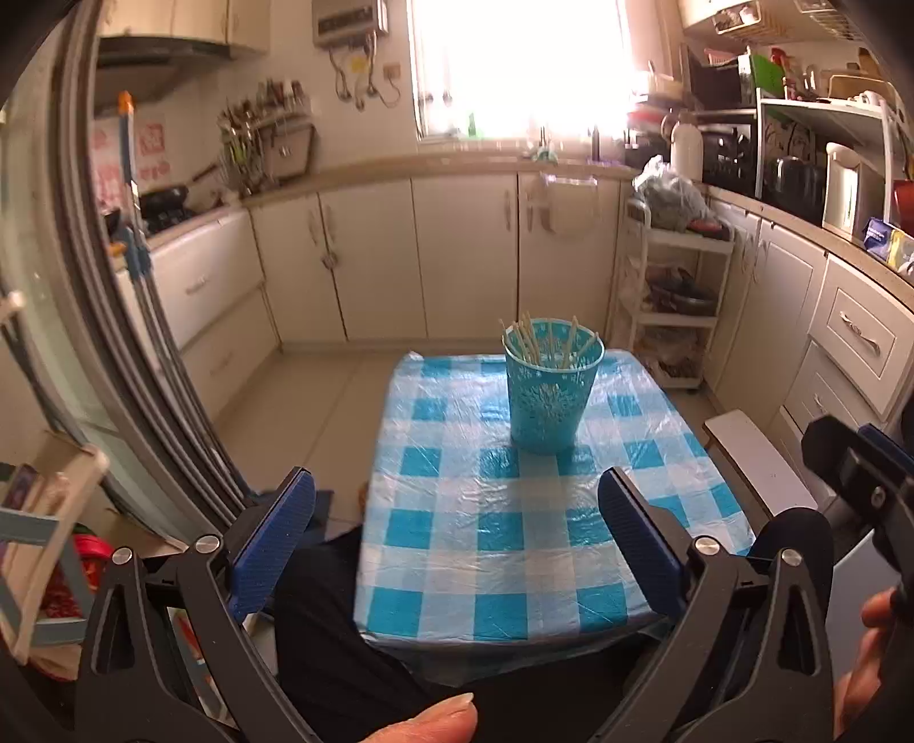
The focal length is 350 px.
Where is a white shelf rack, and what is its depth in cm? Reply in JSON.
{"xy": [629, 251], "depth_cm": 104.5}
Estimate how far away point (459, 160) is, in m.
1.04
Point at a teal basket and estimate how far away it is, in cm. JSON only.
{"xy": [547, 398], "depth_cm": 41.8}
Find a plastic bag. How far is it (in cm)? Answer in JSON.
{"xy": [674, 199], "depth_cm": 78.7}
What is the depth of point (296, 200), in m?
1.14
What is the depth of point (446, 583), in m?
0.33
